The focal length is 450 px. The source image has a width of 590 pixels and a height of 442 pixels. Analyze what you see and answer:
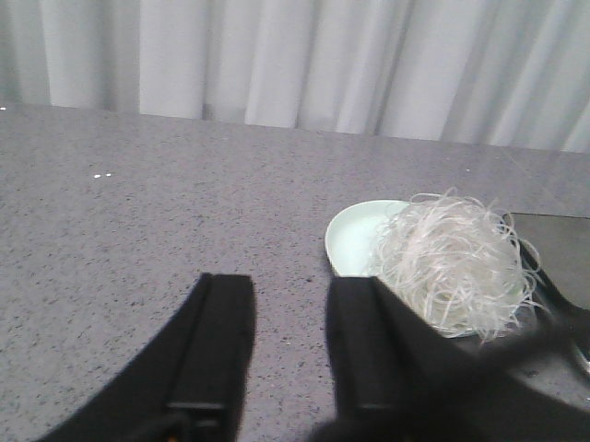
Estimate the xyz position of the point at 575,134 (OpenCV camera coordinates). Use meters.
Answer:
(0.472, -0.111, 0.768)

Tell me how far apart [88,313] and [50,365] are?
0.05 meters

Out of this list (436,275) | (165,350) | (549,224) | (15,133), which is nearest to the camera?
(165,350)

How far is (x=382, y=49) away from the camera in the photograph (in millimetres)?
665

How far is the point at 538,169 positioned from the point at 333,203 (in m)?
0.36

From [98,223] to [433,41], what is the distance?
523 millimetres

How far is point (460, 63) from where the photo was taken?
2.227 ft

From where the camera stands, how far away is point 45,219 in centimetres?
44.0

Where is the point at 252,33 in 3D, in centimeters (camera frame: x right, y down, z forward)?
(-6.2, -23.9, 64.8)

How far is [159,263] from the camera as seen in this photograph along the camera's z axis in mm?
408

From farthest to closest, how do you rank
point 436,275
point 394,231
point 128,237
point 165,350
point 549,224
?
1. point 549,224
2. point 128,237
3. point 394,231
4. point 436,275
5. point 165,350

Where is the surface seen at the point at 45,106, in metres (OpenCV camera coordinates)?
(-0.361, -0.136, 0.657)

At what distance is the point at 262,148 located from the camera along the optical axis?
633mm

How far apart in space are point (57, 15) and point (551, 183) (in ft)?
2.35

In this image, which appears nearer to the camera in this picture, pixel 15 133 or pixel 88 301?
pixel 88 301

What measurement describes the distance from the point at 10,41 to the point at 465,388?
76.6 centimetres

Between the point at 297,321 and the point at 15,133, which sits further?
the point at 15,133

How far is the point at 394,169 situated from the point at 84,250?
40.4 cm

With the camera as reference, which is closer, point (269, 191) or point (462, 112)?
point (269, 191)

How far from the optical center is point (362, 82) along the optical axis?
679 mm

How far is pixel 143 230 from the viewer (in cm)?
44.5

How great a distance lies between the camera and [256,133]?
26.60 inches

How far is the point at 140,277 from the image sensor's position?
1.282 ft
